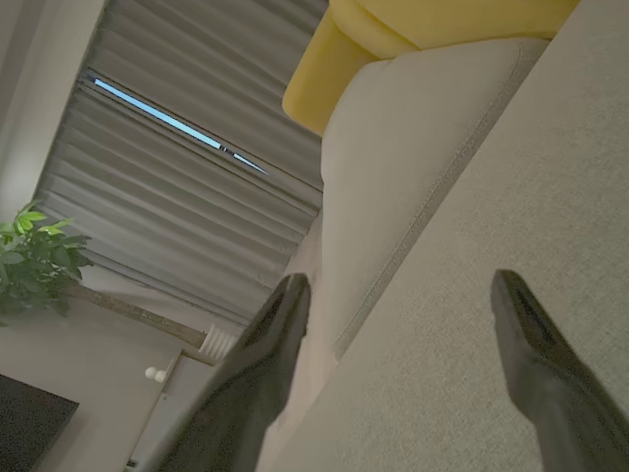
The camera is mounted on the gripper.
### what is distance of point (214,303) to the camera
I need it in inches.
163.4

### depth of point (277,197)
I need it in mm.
3808

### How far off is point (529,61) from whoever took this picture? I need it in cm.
54.8

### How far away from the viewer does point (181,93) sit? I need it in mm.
3587

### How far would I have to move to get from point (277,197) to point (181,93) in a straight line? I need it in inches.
40.4

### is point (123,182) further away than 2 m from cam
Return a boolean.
True

